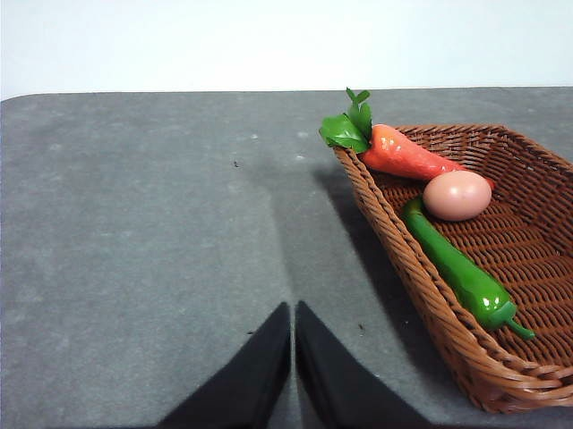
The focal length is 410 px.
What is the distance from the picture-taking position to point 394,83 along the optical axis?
0.788m

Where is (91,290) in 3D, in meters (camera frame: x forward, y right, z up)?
(0.297, -0.147, -0.055)

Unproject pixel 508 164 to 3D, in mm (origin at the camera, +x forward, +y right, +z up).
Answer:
(412, 217, 52)

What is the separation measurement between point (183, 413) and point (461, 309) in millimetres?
167

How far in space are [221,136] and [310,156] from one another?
5.19 inches

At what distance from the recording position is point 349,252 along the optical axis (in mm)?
345

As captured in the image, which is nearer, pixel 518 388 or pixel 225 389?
pixel 225 389

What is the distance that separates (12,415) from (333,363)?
0.220 meters

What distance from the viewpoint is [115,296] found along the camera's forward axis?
29.3 centimetres

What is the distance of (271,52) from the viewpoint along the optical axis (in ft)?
2.354

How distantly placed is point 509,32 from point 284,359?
2.853 feet

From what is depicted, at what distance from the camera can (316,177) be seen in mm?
462

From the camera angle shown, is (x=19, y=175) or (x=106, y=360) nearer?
(x=106, y=360)

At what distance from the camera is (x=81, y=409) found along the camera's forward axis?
22.1cm

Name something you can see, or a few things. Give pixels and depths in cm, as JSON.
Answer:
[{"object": "egg", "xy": [457, 194], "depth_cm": 34.4}, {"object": "green pepper", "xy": [457, 267], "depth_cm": 26.4}, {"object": "carrot", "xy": [408, 156], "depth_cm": 37.6}, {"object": "basket", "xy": [422, 295], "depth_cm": 21.7}]

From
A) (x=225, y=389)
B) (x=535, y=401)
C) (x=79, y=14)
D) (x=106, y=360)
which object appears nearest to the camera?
(x=225, y=389)

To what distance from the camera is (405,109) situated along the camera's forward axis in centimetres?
68.3

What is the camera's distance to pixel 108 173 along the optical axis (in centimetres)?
45.1
